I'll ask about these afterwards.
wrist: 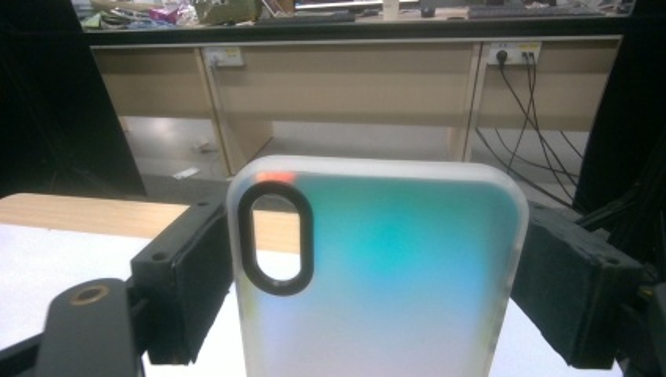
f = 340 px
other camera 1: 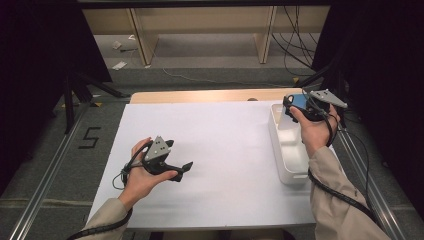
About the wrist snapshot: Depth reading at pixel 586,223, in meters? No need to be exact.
Depth: 1.09 meters.
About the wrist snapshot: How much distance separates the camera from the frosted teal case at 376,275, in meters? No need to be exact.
It's 0.08 meters away.
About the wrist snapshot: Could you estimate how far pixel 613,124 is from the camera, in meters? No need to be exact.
Close to 1.00 meters.
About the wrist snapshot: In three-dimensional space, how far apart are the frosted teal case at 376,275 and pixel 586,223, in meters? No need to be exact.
Straight line: 1.29 meters.
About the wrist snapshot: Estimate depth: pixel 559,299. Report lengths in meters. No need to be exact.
0.08 meters from the camera.
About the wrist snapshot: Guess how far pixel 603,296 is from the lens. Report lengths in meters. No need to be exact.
I'd estimate 0.07 meters.
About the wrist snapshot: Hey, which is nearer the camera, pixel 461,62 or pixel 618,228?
The nearer one is pixel 618,228.
